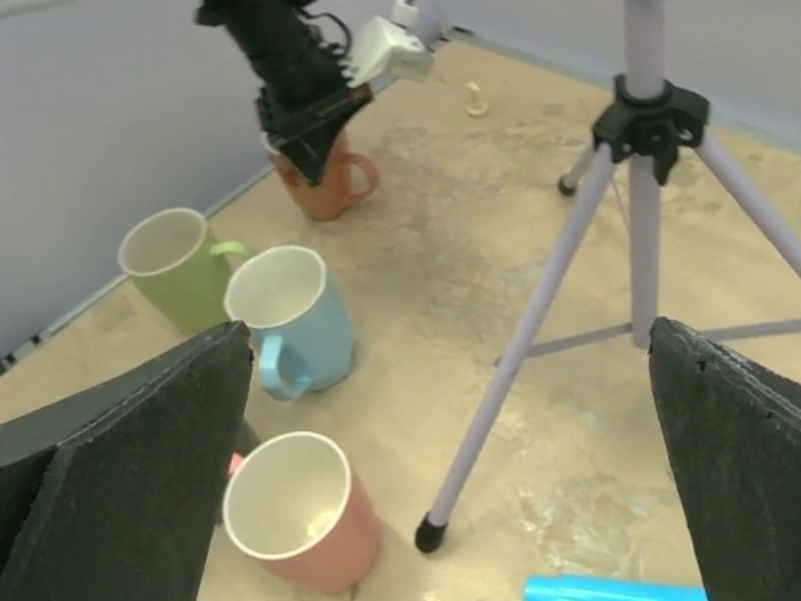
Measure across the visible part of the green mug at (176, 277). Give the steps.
True size ≈ 8.4 cm
Opposite edges: (156, 306), (210, 231)
Size in pixels = √((210 − 156)² + (306 − 231)²) = 92 px
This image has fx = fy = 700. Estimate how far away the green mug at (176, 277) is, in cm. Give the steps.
Distance from the camera = focal length × true size ÷ size in pixels = 700 × 8.4 ÷ 92 = 63.9 cm
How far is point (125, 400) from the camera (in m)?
0.096
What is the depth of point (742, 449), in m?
0.102
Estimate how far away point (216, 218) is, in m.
0.785
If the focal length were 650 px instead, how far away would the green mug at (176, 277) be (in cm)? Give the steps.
Distance from the camera = focal length × true size ÷ size in pixels = 650 × 8.4 ÷ 92 = 59.3 cm
